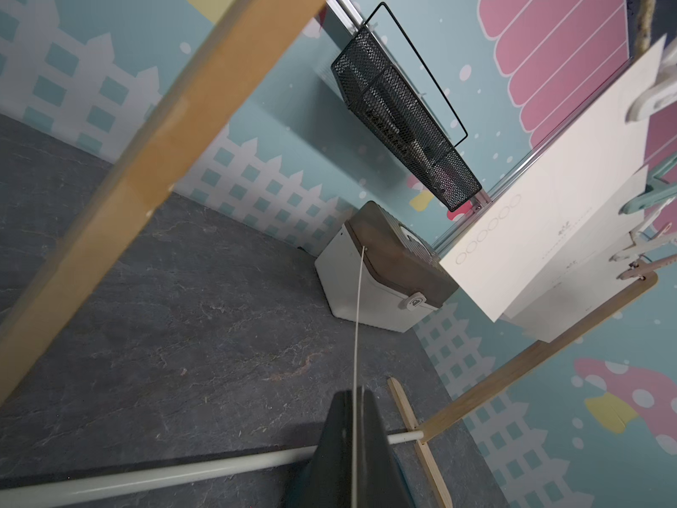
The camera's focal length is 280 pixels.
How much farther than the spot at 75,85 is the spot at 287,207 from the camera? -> Close to 10.6 inches.
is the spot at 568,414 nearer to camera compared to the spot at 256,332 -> Nope.
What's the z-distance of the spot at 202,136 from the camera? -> Close to 2.9 inches.
